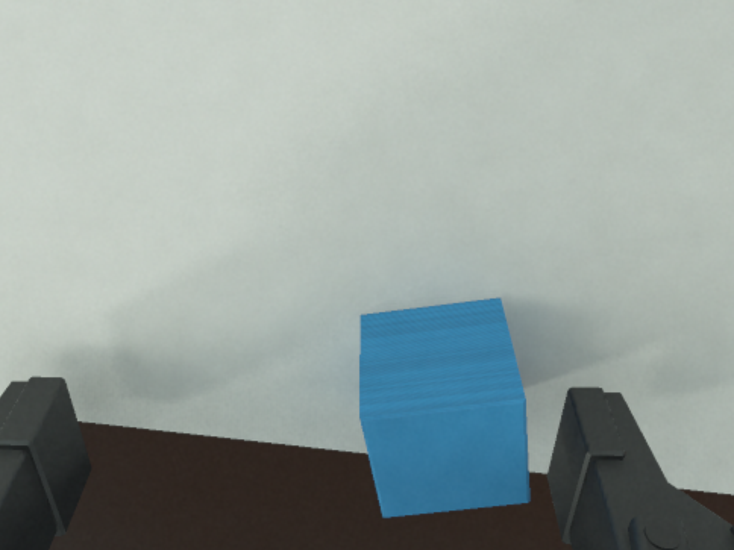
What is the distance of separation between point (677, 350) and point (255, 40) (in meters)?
0.09

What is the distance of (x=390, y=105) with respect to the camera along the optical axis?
0.10 meters

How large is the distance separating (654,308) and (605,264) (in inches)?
0.54

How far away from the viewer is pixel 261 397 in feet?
0.44

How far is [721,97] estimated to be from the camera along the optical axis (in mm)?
100

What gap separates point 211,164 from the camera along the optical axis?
0.11m

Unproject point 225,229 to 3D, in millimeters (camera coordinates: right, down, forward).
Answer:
(-22, -7, 113)

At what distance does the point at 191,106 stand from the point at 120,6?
1.6 centimetres

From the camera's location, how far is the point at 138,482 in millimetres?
316

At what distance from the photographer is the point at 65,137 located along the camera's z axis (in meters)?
0.10

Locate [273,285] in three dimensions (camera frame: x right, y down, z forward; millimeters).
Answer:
(-15, 2, 119)

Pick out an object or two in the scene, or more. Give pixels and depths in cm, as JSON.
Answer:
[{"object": "cube", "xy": [443, 408], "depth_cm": 10.3}]

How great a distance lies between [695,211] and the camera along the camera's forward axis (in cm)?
11.1

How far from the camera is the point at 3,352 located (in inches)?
5.03
